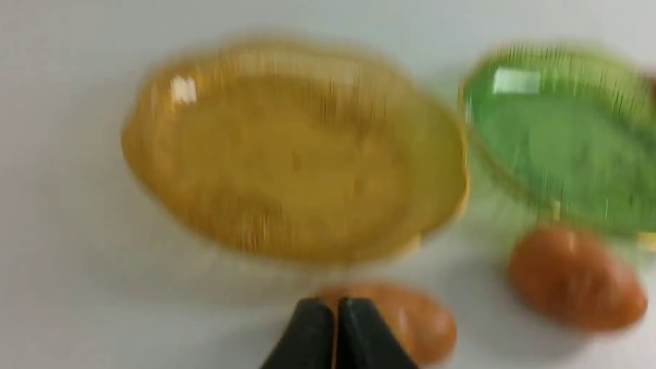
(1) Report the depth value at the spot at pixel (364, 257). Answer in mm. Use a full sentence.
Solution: In camera coordinates, the spot at pixel (364, 257) has a depth of 347 mm.
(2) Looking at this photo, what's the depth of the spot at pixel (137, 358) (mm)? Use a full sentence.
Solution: The spot at pixel (137, 358) sits 334 mm from the camera.
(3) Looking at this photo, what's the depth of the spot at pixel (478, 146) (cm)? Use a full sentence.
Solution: The spot at pixel (478, 146) has a depth from the camera of 43.1 cm.
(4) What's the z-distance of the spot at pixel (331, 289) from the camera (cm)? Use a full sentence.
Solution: The spot at pixel (331, 289) lies at roughly 34.7 cm from the camera.
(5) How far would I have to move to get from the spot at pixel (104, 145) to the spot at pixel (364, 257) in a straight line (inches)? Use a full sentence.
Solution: The spot at pixel (364, 257) lies at a distance from the spot at pixel (104, 145) of about 7.0 in.
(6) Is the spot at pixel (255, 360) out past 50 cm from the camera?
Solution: no
